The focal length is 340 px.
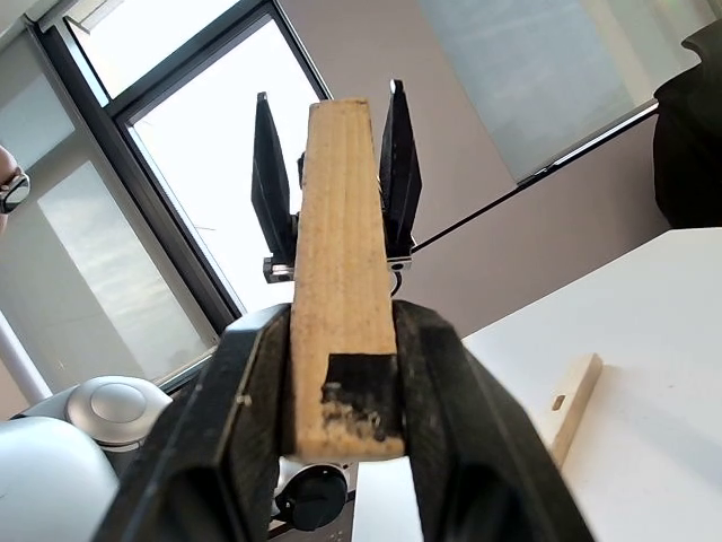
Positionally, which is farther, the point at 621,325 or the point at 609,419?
the point at 621,325

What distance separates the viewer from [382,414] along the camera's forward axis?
71mm

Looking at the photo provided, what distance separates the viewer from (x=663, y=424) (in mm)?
332

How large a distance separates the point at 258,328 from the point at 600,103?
1.866m

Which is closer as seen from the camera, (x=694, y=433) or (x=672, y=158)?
(x=694, y=433)

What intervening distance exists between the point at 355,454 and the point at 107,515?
4.1 centimetres

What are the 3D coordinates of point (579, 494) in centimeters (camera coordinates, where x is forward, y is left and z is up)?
(31.7, -21.0, -18.8)

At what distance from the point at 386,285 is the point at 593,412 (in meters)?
0.433

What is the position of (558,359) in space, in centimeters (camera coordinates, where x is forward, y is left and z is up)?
(53.1, -31.8, -10.6)

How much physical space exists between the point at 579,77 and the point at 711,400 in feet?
5.191

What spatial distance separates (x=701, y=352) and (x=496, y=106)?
1389 mm

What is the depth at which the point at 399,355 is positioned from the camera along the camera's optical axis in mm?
76

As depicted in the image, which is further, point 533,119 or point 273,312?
point 533,119

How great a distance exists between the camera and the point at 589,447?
0.357 metres

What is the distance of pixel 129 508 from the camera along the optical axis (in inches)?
2.04

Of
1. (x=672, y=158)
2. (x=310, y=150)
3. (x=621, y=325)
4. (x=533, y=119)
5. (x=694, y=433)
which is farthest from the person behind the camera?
(x=533, y=119)

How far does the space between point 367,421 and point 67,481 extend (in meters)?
0.228

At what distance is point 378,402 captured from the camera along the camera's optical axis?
72mm

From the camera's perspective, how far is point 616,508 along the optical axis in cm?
28.5

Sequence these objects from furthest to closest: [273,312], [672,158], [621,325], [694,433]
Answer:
[672,158]
[621,325]
[694,433]
[273,312]

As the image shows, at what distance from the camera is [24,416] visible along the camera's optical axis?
22.8 centimetres

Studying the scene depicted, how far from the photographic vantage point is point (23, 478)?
182 mm

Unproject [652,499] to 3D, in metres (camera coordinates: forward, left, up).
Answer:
(0.275, -0.244, -0.170)
